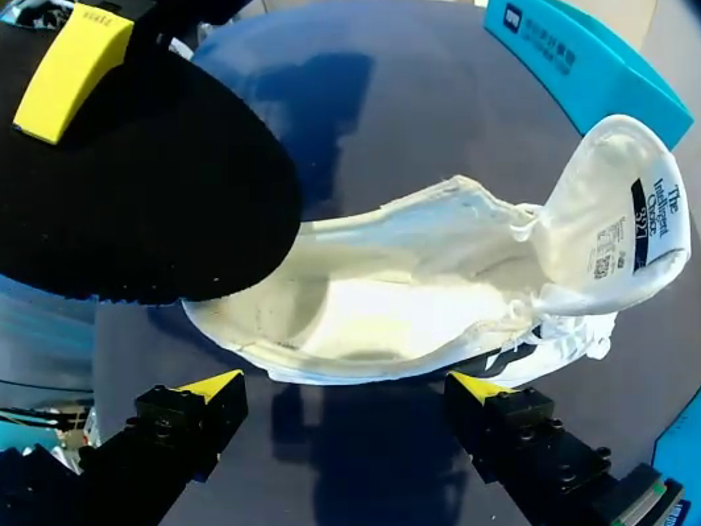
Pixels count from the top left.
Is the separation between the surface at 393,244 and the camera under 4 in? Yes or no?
no
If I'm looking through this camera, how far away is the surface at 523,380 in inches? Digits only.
5.9
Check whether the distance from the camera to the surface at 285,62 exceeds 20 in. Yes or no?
no
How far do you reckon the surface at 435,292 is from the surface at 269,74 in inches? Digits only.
14.9
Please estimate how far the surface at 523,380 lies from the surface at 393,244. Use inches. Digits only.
5.1
